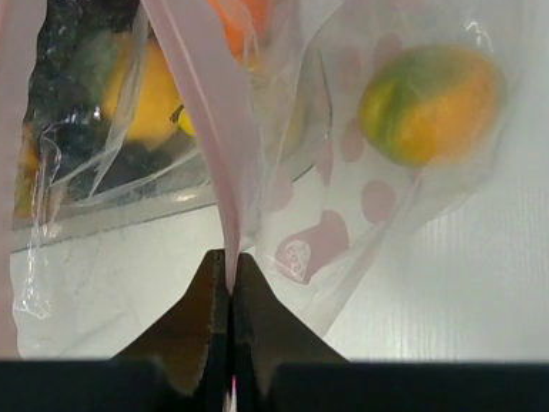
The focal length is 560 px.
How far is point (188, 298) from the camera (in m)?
0.109
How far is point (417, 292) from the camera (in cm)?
38.0
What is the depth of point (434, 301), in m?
0.378
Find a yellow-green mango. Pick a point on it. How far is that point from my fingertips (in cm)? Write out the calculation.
Where the fingertips would meet: at (230, 265), depth ~ 14.9 cm
Yellow-green mango: at (431, 104), depth ~ 36.9 cm
Ahead = object depth - fingertip depth = 36.9 - 14.9 = 22.0 cm
Right of the fingertips ~ 13.1 cm
Down from the fingertips ~ -7.8 cm
Total distance = sqrt(ahead**2 + right**2 + down**2) = sqrt(22.0**2 + 13.1**2 + (-7.8)**2) = 26.8 cm
